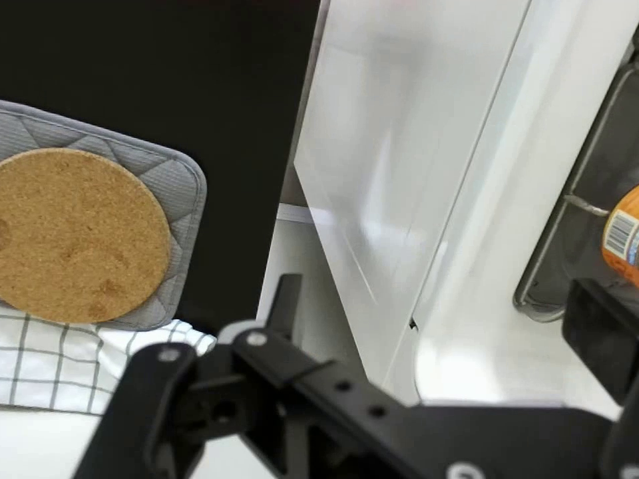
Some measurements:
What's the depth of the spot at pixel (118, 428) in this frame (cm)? about 9 cm
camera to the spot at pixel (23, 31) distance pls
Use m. about 0.42 m
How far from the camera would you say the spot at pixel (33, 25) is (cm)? about 42 cm
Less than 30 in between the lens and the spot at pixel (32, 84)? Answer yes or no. yes
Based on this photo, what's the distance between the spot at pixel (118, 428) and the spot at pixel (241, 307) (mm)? about 487 mm
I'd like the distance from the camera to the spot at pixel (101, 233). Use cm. about 49 cm
